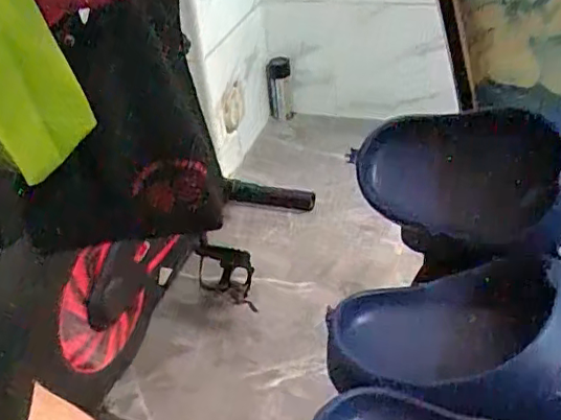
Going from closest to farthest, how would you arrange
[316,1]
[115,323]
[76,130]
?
[76,130] → [115,323] → [316,1]

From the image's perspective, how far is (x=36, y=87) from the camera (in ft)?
1.791

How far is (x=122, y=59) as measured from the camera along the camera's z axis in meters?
0.626

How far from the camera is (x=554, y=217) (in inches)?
16.73

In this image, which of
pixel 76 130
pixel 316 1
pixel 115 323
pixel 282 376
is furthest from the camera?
pixel 316 1

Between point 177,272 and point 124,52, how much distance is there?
0.764 m

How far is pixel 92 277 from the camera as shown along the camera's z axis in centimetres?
96.0

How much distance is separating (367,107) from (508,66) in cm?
131.2

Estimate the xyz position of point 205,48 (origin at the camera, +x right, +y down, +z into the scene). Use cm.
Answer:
(-19.6, -42.3, 157.8)

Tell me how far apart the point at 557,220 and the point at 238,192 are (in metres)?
1.231

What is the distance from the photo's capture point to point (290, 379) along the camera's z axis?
45.78 inches

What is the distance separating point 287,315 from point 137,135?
2.135 feet

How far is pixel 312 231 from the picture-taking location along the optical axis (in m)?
1.497

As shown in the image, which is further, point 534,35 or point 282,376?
point 282,376

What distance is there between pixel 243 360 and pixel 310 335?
0.140 meters

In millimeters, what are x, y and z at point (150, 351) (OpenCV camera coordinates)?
(-251, 272, 1188)

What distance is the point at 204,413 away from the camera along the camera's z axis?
109.5 centimetres

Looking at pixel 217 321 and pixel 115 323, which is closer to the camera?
pixel 115 323

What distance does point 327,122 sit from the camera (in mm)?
1812

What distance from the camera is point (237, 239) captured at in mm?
1462

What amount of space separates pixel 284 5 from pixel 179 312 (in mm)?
1171

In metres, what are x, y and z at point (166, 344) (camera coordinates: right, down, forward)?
(-0.224, 0.264, 1.216)

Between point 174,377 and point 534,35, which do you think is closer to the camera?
point 534,35
